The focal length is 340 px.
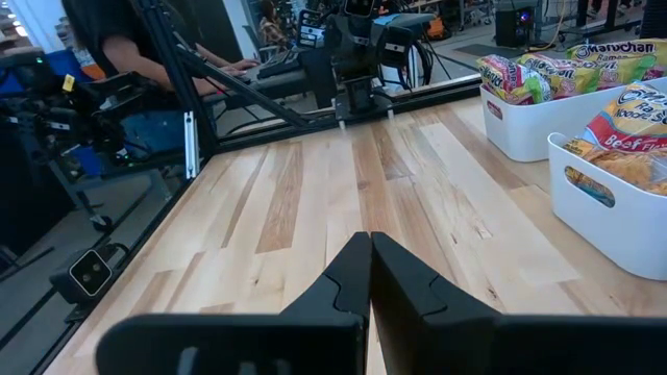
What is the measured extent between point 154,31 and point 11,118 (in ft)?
1.068

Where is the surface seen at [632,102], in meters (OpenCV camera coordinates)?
(0.263, -0.078, 0.299)

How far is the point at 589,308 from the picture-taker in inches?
9.77

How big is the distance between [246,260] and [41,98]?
632mm

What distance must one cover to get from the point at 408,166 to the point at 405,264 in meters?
0.422

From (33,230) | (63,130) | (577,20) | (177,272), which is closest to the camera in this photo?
(177,272)

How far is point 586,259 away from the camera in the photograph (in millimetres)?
287

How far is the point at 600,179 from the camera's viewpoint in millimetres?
264

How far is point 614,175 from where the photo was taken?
0.261 m

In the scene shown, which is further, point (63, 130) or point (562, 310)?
point (63, 130)

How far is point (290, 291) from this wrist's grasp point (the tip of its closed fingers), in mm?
238

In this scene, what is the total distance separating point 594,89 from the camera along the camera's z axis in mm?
423

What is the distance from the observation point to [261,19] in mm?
3633

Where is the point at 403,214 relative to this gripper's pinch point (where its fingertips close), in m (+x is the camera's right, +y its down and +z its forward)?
(0.066, 0.010, 0.285)

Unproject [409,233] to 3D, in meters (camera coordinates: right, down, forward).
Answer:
(0.076, 0.047, 0.364)

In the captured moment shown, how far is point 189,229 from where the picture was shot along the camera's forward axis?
46.1cm

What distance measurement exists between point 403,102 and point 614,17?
3941 mm

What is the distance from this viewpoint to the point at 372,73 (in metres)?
0.693

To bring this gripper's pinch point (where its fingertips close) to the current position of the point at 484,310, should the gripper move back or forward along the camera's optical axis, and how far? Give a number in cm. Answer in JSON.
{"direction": "back", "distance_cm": 4.9}

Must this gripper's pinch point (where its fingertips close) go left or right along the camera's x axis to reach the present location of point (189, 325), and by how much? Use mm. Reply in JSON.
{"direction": "left", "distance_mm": 26}

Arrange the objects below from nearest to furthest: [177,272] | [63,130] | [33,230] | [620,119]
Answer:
[620,119], [177,272], [63,130], [33,230]

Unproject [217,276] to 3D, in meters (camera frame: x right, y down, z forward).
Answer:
(-0.132, 0.095, 0.366)

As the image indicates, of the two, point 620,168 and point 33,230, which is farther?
point 33,230

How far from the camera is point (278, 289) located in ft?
1.088

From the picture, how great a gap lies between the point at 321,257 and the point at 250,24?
12.713ft

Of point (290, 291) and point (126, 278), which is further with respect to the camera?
point (126, 278)

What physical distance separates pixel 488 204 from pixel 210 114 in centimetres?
67.7
